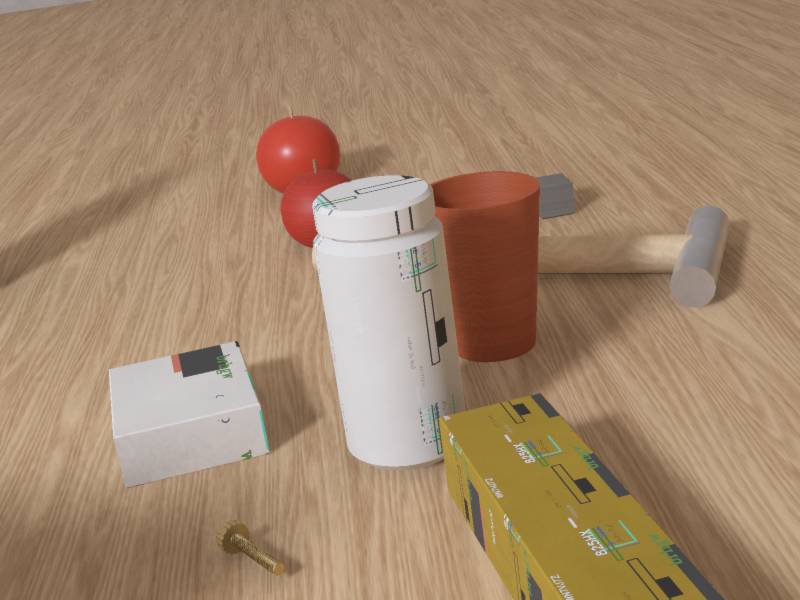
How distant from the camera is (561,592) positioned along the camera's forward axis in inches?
15.65

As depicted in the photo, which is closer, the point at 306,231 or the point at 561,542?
the point at 561,542

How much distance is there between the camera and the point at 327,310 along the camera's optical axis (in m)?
0.546

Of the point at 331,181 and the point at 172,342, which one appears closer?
the point at 172,342

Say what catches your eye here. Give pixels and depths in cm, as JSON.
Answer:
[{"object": "box", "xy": [185, 414], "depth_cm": 58.5}, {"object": "bolt", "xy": [240, 542], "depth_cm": 50.8}]

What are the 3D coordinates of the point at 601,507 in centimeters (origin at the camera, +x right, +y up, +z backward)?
(7.6, -7.8, -44.2)

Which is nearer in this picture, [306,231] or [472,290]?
[472,290]

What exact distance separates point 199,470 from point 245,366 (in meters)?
0.066

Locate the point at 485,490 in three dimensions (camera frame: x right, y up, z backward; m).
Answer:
(0.034, -0.076, -0.467)

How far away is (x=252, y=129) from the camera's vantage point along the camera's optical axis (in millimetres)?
1288

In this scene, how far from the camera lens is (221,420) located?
1.916 ft

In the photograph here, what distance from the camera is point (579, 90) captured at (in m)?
1.256

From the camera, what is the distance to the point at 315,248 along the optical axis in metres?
0.537

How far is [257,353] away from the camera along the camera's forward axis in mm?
718

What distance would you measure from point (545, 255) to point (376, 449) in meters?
0.250

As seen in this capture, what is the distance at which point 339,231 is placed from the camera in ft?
1.706

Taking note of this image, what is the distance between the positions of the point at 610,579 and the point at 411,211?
0.191 m
